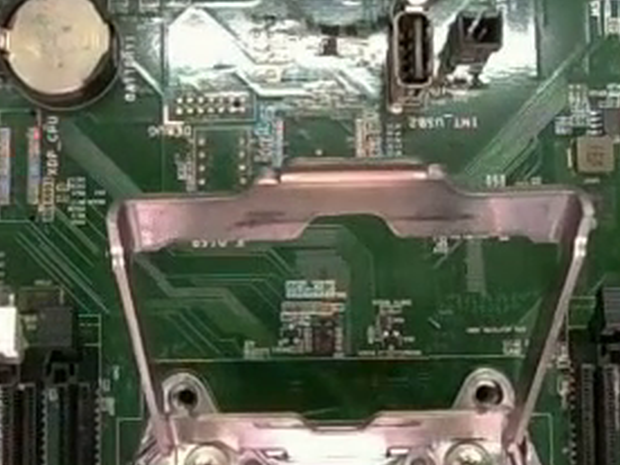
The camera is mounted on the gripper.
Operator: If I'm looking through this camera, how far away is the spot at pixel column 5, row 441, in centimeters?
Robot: 15.9
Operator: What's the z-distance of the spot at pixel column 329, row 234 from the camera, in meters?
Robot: 0.168
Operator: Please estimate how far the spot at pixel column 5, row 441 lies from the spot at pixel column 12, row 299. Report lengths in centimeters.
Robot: 2.6
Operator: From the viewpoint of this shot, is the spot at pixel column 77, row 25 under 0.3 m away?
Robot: Yes.
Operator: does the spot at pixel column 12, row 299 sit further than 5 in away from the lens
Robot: Yes.
